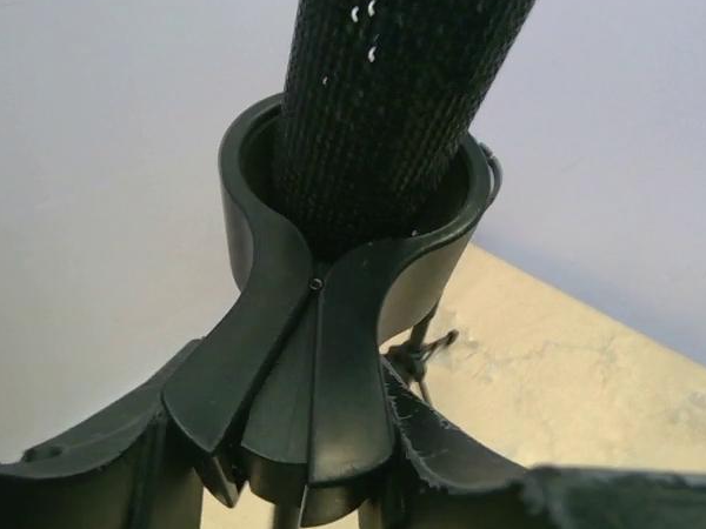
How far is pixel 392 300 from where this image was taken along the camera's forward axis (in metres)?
0.11

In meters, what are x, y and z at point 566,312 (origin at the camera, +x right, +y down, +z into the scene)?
(0.274, 0.062, 0.672)

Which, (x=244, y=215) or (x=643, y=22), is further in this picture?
(x=643, y=22)

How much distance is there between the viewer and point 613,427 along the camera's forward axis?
537 millimetres

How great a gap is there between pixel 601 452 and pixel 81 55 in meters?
0.55

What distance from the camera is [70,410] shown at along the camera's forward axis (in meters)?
0.42

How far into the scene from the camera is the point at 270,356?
0.09 meters

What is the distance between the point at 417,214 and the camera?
0.379ft

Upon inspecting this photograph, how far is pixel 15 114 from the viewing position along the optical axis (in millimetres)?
271

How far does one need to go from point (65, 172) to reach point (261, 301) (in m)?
0.28

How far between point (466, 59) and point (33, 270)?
13.40 inches

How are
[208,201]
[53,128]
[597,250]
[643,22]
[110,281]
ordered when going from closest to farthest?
[53,128], [110,281], [208,201], [643,22], [597,250]

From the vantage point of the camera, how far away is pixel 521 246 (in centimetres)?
74.5

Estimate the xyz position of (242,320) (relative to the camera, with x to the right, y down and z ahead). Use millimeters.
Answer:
(-21, 11, 94)

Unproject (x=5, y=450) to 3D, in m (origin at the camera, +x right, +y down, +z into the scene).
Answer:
(-0.280, 0.150, 0.381)

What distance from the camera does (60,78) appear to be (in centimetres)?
28.1

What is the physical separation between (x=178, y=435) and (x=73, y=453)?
0.067 ft

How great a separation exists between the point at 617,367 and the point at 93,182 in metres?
0.58

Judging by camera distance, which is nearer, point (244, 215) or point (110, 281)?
point (244, 215)

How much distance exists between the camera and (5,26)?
247 millimetres

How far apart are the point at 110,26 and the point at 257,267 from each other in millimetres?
266

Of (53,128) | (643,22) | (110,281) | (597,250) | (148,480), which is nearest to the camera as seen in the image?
(148,480)

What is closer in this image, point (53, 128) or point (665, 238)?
point (53, 128)
